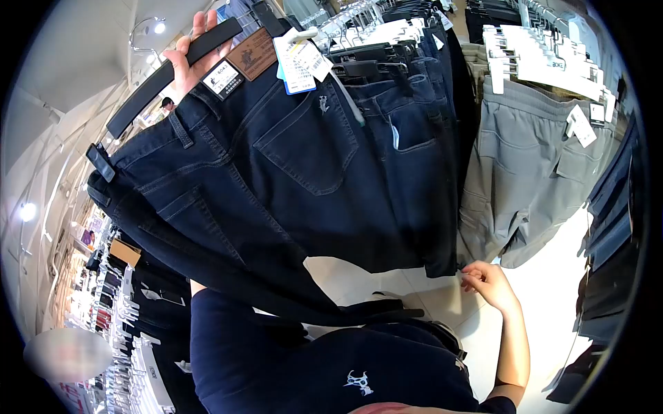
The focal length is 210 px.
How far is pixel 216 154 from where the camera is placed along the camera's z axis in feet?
0.78

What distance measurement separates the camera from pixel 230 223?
10.97 inches

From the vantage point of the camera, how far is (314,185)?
0.36 metres

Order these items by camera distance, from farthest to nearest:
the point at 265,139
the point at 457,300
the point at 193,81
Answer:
the point at 457,300, the point at 265,139, the point at 193,81

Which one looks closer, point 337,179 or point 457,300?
point 337,179

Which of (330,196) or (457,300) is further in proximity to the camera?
(457,300)

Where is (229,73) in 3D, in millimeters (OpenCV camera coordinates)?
(-119, -158, 225)

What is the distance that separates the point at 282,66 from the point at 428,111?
23.2 centimetres

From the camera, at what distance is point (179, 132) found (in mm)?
206

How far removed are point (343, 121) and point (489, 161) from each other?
12.92 inches

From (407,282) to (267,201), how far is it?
3.875 ft

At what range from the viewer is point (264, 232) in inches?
13.00

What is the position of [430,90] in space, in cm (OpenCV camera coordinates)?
(16.4, -15.7, 26.0)

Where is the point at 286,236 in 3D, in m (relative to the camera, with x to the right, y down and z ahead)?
(-0.060, 0.074, 0.372)

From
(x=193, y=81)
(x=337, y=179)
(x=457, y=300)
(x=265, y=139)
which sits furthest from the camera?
(x=457, y=300)

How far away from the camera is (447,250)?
2.133 ft

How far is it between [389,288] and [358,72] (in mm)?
1254

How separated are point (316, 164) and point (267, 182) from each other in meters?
0.09

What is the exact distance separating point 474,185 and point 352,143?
0.33 metres

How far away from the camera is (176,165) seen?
222 mm

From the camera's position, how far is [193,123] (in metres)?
0.21

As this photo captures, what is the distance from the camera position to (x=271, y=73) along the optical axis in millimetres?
248
